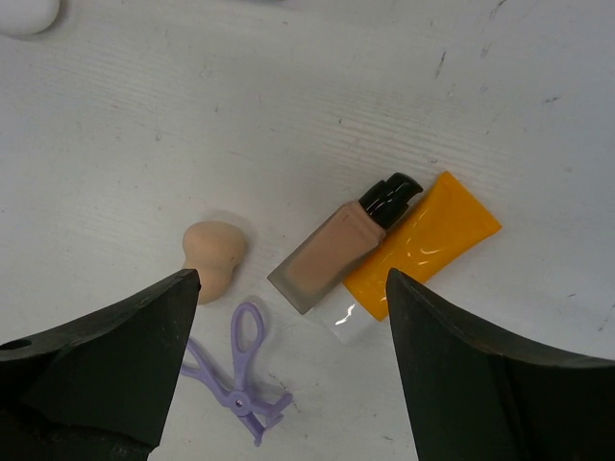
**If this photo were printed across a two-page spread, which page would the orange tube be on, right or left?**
right

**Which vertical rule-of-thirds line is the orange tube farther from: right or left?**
left

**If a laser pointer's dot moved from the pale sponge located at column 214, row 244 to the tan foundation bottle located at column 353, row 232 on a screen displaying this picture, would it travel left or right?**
right

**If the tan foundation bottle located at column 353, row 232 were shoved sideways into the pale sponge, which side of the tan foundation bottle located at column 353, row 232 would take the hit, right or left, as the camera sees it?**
left

